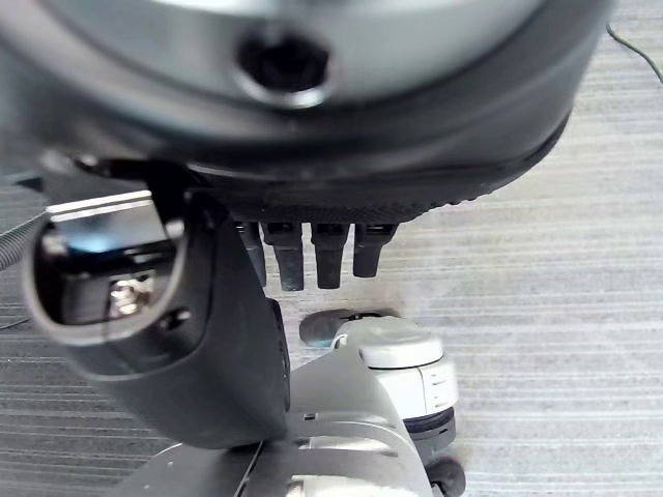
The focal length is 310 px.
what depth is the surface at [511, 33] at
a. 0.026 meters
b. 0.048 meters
b.
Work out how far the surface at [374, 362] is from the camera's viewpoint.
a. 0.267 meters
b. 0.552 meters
a.
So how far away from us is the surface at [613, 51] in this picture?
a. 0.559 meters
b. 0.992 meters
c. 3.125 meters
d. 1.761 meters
a.
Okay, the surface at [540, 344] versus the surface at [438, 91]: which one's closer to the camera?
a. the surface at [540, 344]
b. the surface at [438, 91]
b.
